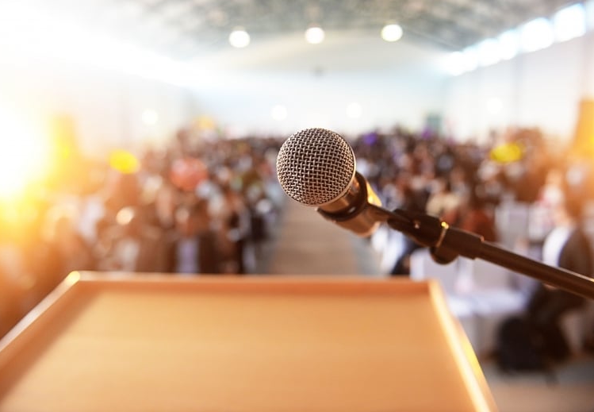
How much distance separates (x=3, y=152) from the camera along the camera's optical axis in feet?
25.9

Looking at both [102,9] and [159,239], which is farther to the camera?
[102,9]

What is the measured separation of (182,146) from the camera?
46.6ft

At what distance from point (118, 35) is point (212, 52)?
7745 millimetres

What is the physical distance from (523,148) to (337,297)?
10749 millimetres

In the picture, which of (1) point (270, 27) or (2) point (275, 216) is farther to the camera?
(1) point (270, 27)

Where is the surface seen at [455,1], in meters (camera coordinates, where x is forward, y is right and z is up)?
(14.74, 4.70, 6.04)

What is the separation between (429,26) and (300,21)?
16.2 ft

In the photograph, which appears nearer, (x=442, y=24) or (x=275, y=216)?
(x=275, y=216)

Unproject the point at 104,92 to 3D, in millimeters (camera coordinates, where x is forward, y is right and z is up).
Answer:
(12879, -5007, 2946)

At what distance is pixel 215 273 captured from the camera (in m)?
3.89

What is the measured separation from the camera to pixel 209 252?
3.84 meters

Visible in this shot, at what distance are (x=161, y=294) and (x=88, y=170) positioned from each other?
9790mm

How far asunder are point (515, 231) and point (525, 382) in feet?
5.61

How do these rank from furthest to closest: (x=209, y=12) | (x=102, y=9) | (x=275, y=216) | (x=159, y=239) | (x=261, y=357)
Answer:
(x=209, y=12) → (x=102, y=9) → (x=275, y=216) → (x=159, y=239) → (x=261, y=357)

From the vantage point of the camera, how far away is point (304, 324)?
3.77ft

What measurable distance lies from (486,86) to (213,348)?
58.4 ft

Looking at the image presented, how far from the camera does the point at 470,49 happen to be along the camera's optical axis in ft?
62.9

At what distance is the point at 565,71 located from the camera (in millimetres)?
11207

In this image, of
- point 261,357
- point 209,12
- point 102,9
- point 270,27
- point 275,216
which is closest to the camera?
point 261,357

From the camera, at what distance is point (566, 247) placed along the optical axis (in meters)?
3.57

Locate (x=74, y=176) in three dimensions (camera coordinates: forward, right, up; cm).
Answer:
(968, -433, 57)

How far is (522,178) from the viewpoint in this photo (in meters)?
6.53
